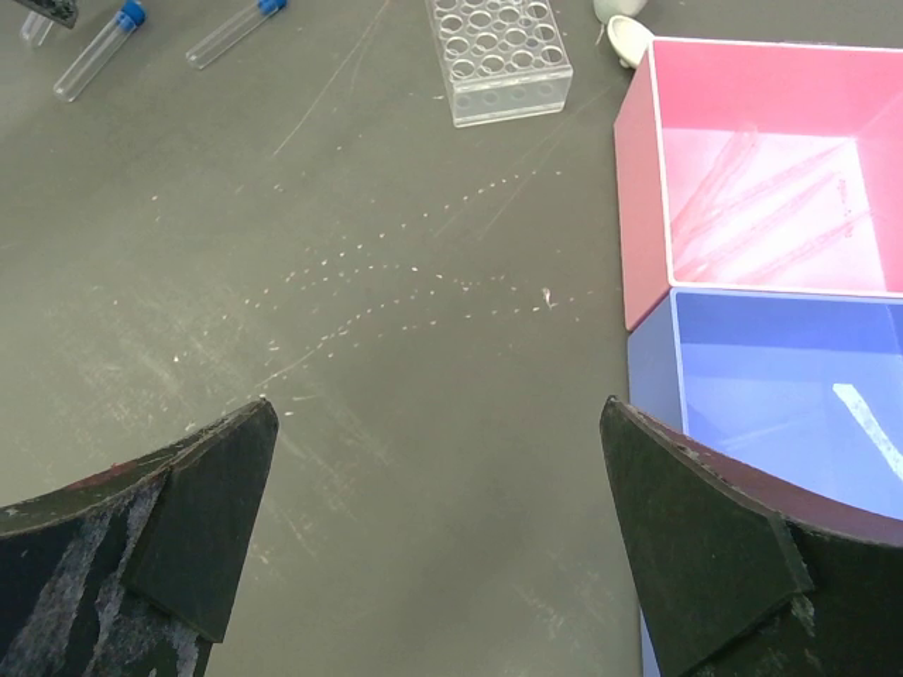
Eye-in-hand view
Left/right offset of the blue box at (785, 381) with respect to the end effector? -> Roughly 19.4 centimeters right for the blue box at (785, 381).
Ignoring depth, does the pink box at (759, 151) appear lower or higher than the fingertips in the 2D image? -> In the 2D image, the pink box at (759, 151) appears higher than the fingertips.
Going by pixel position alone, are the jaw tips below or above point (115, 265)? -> The jaw tips appear below point (115, 265) in the shot.
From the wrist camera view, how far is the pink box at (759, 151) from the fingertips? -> About 32.8 centimeters straight-line.
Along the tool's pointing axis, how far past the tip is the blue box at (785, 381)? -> About 10.3 centimeters, forward only.
